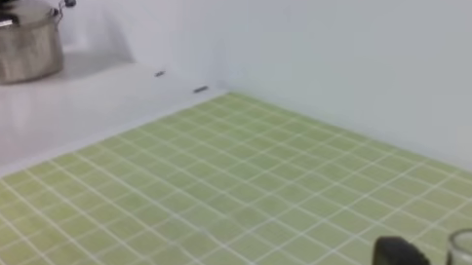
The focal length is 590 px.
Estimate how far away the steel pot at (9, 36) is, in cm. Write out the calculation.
Actual span: about 18.0 cm
Edges: (10, 0), (14, 82)
Span in pixels = sqrt((14 - 10)^2 + (82 - 0)^2) = 82 px
Depth = focal length * actual span / span in pixels = 590 * 18.0 / 82 = 129.5 cm
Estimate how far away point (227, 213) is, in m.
0.730
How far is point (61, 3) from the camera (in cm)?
145.7
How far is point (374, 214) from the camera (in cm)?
72.9
